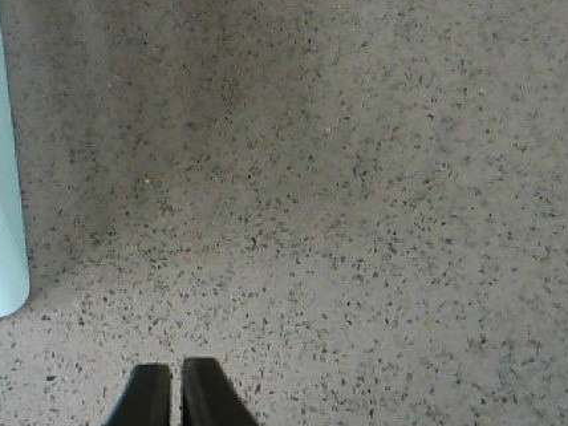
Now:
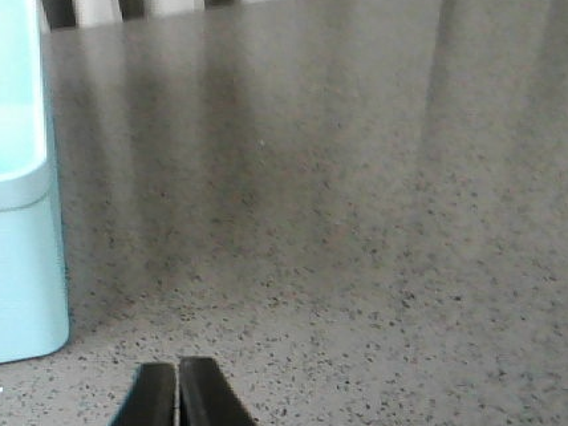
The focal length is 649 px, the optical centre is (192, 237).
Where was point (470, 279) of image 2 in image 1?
[464, 216]
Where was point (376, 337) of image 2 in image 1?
[357, 293]
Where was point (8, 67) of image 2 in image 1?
out of view
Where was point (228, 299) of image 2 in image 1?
[202, 239]
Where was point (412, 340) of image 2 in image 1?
[395, 296]
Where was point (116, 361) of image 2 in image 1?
[82, 322]
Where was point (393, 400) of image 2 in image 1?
[370, 374]
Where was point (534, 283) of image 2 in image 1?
[532, 223]
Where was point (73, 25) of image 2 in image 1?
out of view
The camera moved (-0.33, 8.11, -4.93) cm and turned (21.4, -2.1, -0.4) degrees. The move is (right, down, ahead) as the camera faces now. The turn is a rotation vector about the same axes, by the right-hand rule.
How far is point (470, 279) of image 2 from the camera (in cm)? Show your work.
Same point in image 1: (464, 216)
Lens distortion: small
Corrected for the turn = (464, 216) rotated by (-21.4, 2.1, 0.4) degrees = (510, 471)
Shift in y = 471 - 279 = 192 px
Pixels from centre = 471 - 237 = 234 px
Depth = (focal length * move down - pixels from centre * move ahead) / shift = (649 * 8.11 - 234 * (-4.93)) / 192 = (5263.39 - (-1153.62)) / 192 = 6417.01 / 192 = 33.4 cm
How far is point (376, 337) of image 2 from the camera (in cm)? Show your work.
Same point in image 1: (357, 293)
Lens distortion: small
Corrected for the turn = (357, 293) rotated by (-21.4, 2.1, 0.4) degrees = (402, 562)
Shift in y = 562 - 337 = 225 px
Pixels from centre = 562 - 237 = 325 px
Depth = (focal length * move down - pixels from centre * move ahead) / shift = (649 * 8.11 - 325 * (-4.93)) / 225 = (5263.39 - (-1602.25)) / 225 = 6865.64 / 225 = 30.5 cm
